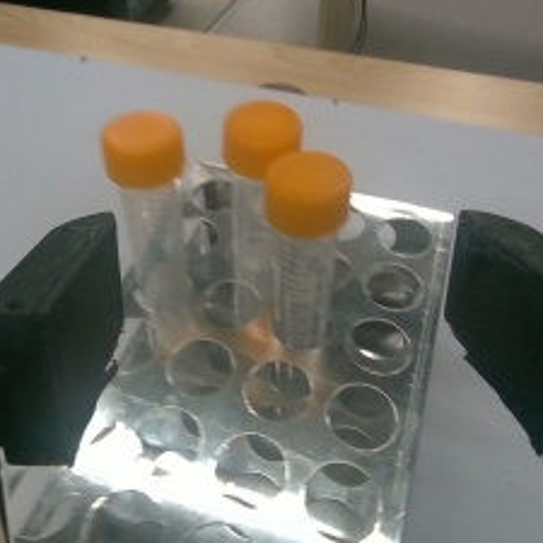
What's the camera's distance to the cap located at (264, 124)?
About 13.7 centimetres.

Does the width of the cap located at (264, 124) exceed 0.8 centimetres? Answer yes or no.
Yes.

